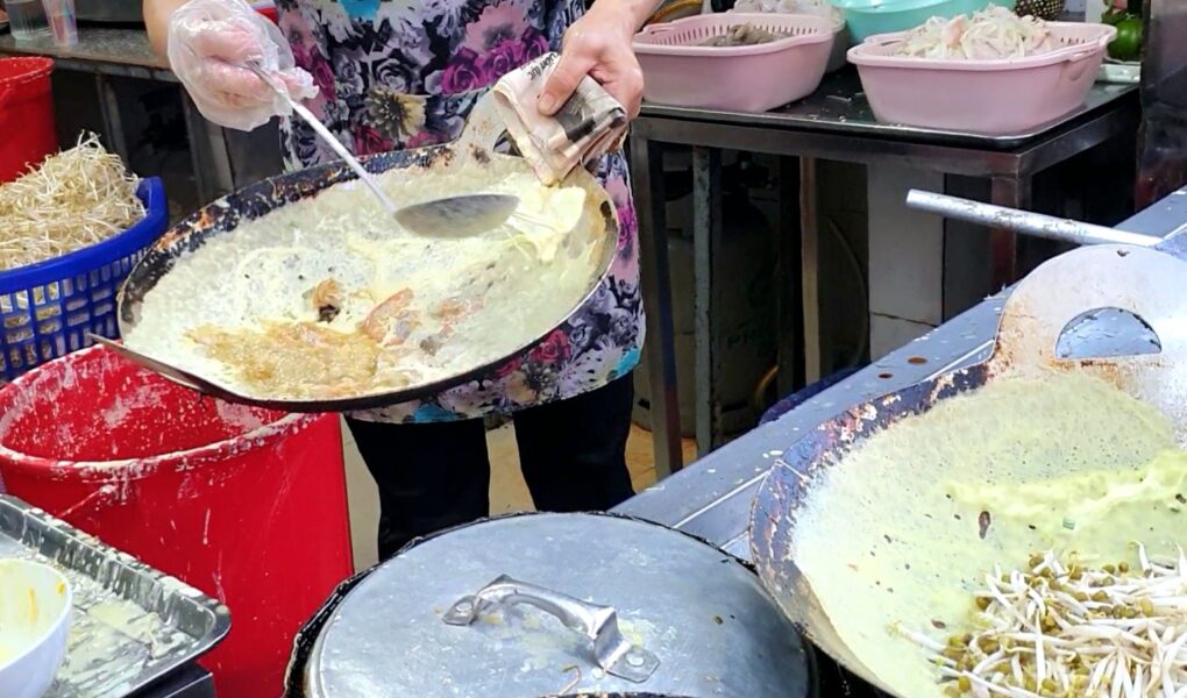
nearest pick (the plastic container at <982, 84>, the banh xeo crepe at <374, 290>) - the banh xeo crepe
spatial distance the plastic container at <982, 84> to the banh xeo crepe at <374, 290> - 112 cm
real distance the wok at <313, 184> to the metal ladle at <416, 214> - 11 cm
farther from viewpoint the surface at <585, 540> vs the wok at <313, 184> - the wok at <313, 184>
